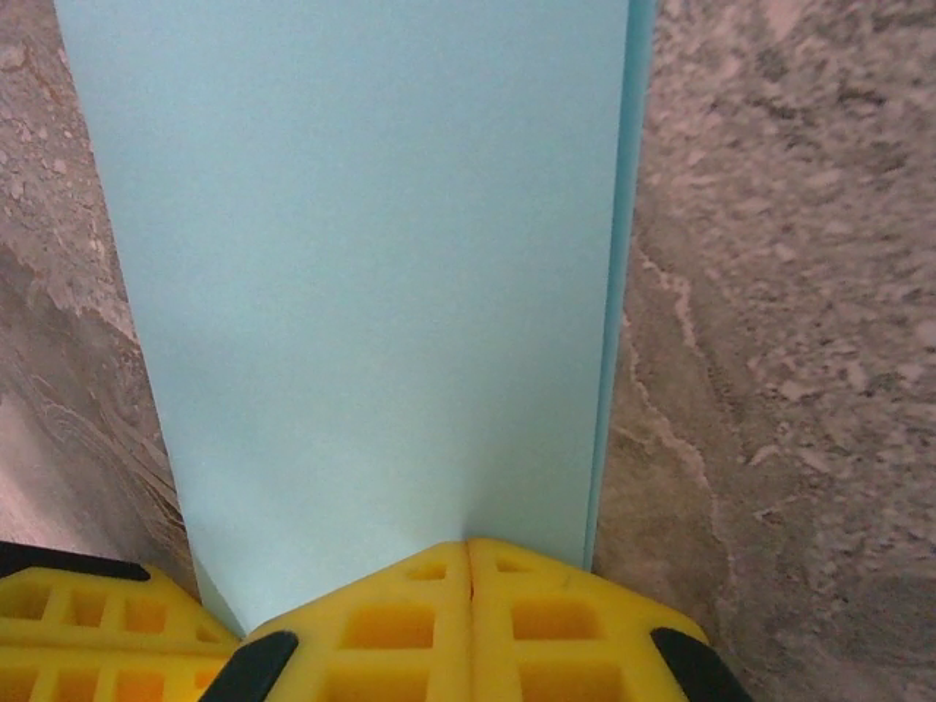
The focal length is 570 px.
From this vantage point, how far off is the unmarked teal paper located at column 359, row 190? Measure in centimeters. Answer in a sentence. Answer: The distance from the camera to the unmarked teal paper comes out to 8.2 cm.
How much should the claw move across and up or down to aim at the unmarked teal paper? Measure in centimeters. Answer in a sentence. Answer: The sideways and vertical offset from the gripper's axis to the unmarked teal paper is 1.7 cm to the left and 5.8 cm up.
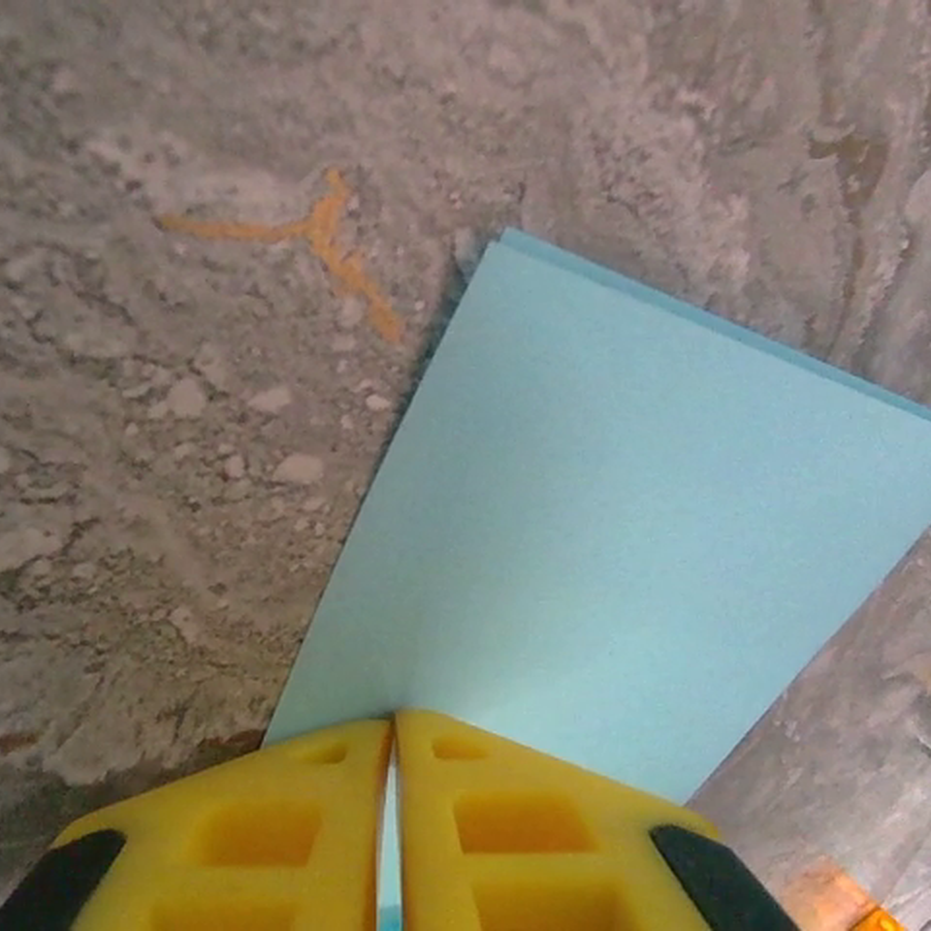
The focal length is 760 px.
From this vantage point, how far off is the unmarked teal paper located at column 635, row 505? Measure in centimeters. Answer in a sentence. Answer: The distance from the camera to the unmarked teal paper comes out to 8.5 cm.
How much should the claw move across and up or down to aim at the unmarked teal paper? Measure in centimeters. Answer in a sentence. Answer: The sideways and vertical offset from the gripper's axis to the unmarked teal paper is 2.8 cm to the right and 3.1 cm up.
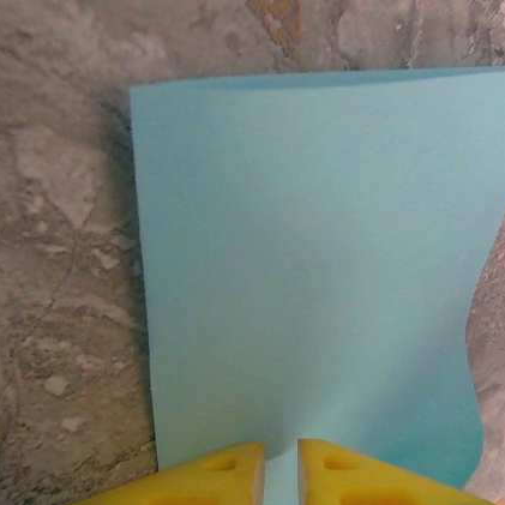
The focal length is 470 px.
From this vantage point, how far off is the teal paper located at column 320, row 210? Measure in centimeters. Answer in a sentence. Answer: The distance from the camera to the teal paper comes out to 7.7 cm.
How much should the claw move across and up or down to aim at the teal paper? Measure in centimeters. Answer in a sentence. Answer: The sideways and vertical offset from the gripper's axis to the teal paper is 0.7 cm to the right and 5.0 cm up.
